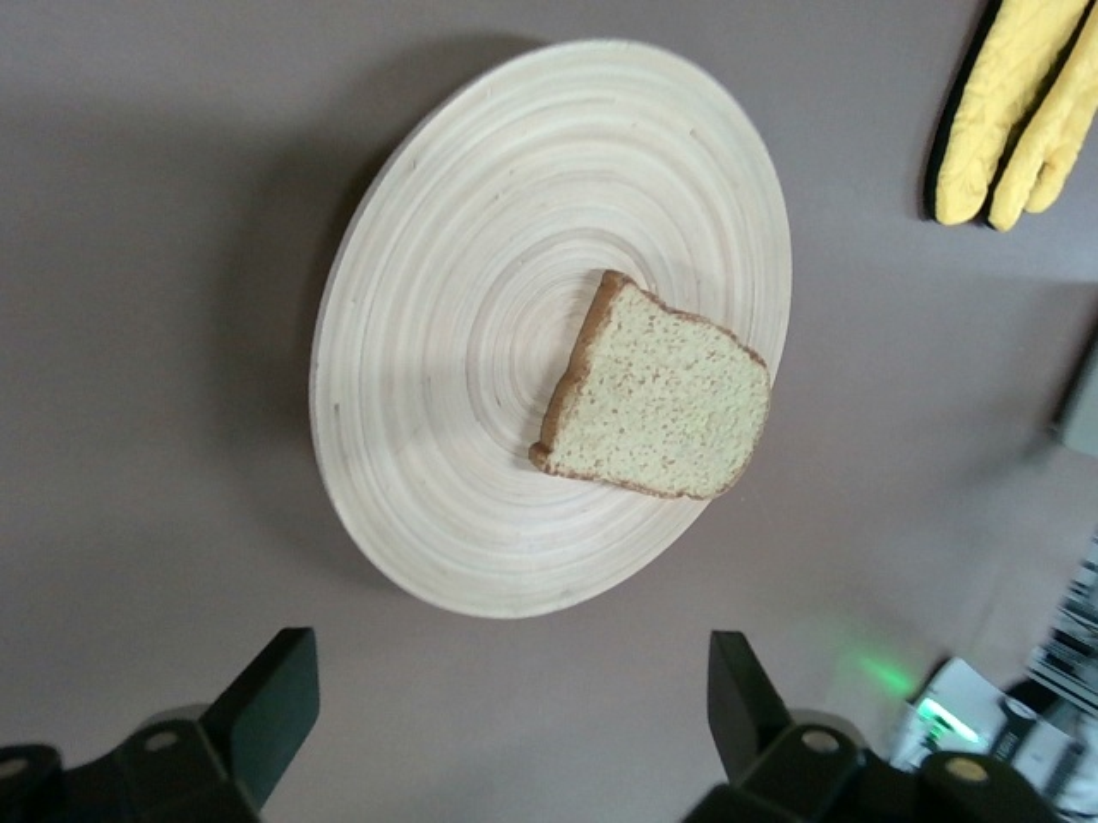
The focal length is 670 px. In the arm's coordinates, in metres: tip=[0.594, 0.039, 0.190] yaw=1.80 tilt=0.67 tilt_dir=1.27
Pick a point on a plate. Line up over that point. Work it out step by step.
Plate: at (592, 155)
Going straight down, the gripper lands at: (328, 456)
Gap right in the image ≈ 0.152 m
Gap up in the image ≈ 0.111 m
Image right, in the arm's axes = (cos(yaw), sin(yaw)) = (cos(1.80), sin(1.80)) = (-0.227, 0.974)
Image up, in the arm's axes = (-sin(yaw), cos(yaw)) = (-0.974, -0.227)
Move = gap right * image right + gap up * image up = 0.152 * (-0.227, 0.974) + 0.111 * (-0.974, -0.227) = (-0.143, 0.123) m
Target = tip + move = (0.594, 0.039) + (-0.143, 0.123) = (0.451, 0.162) m
Length of the move = sqrt((-0.143)^2 + 0.123^2) = 0.189 m
Lined up to begin with (within 0.02 m)? 0.189 >= 0.02, so no
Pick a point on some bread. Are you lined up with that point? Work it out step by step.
Bread: at (661, 398)
Going straight down, the gripper lands at: (328, 456)
Gap right in the image ≈ 0.197 m
Gap up in the image ≈ -0.024 m (measured in the arm's xy plane; from this camera angle, the point appears above the landing spot)
Image right, in the arm's axes = (cos(yaw), sin(yaw)) = (cos(1.80), sin(1.80)) = (-0.227, 0.974)
Image up, in the arm's axes = (-sin(yaw), cos(yaw)) = (-0.974, -0.227)
Move = gap right * image right + gap up * image up = 0.197 * (-0.227, 0.974) + (-0.024) * (-0.974, -0.227) = (-0.021, 0.197) m
Target = tip + move = (0.594, 0.039) + (-0.021, 0.197) = (0.573, 0.236) m
Length of the move = sqrt((-0.021)^2 + 0.197^2) = 0.198 m
Lined up (within 0.02 m)? 0.198 >= 0.02, so no
